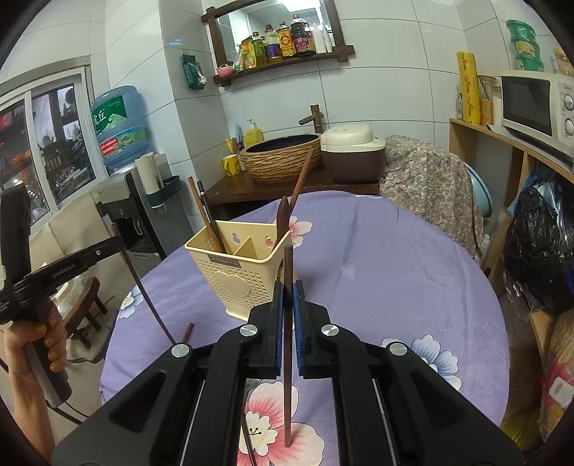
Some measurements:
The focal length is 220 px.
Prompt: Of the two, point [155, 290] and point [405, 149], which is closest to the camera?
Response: Point [155, 290].

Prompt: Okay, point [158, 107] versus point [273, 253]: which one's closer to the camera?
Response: Point [273, 253].

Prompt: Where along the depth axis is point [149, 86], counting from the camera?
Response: Roughly 742 mm.

